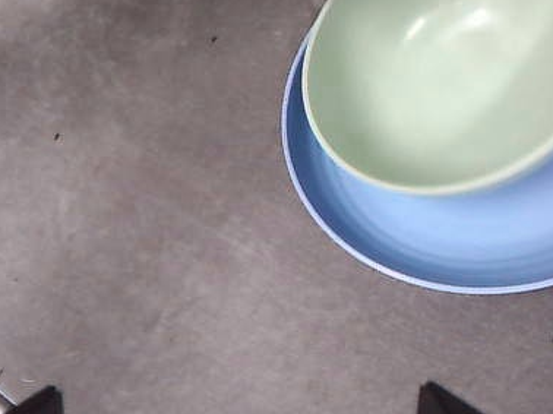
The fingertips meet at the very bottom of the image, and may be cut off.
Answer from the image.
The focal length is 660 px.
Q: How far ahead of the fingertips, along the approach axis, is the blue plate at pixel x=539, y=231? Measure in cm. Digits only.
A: 19.5
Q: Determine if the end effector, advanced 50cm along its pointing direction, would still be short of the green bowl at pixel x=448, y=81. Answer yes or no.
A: no
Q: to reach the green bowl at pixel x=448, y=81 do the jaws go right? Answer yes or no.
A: yes
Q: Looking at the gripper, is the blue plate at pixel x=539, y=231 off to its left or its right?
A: right
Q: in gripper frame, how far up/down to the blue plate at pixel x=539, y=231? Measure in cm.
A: 3.6 down
